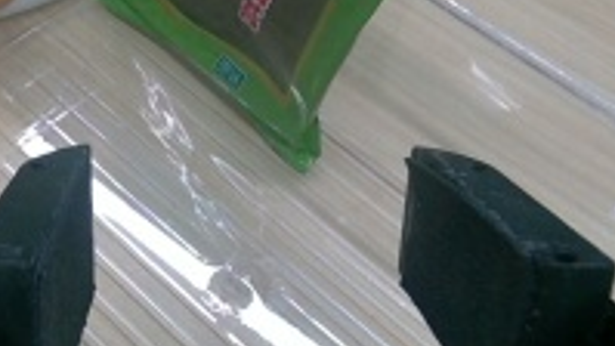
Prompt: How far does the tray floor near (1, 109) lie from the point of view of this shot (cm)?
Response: around 23.1 cm

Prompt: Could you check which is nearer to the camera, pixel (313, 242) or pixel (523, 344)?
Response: pixel (523, 344)

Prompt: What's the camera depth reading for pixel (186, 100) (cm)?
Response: around 25.7 cm

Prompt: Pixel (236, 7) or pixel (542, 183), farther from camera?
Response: pixel (542, 183)

